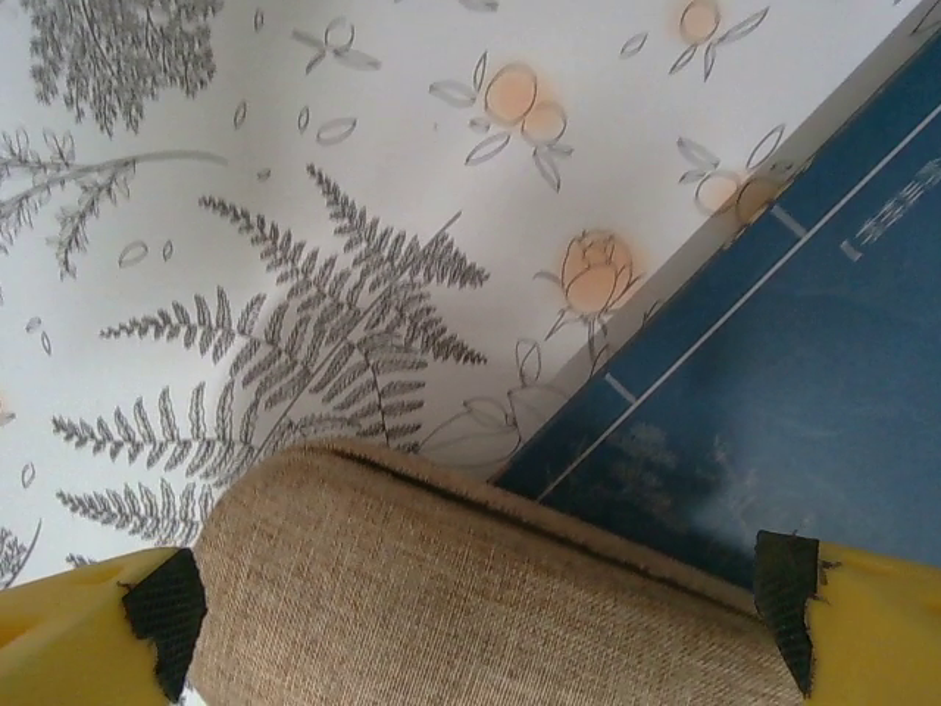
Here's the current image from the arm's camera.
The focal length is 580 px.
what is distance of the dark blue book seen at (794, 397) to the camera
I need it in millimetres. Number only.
122
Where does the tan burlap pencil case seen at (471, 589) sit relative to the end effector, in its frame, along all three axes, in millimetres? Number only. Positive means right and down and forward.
[-2, 8, 4]
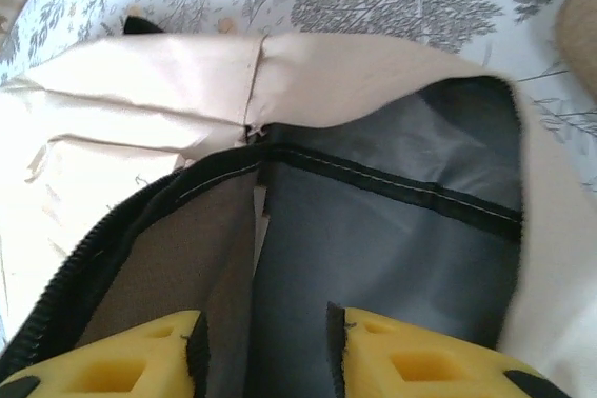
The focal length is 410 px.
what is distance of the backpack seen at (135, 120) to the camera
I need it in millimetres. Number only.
244
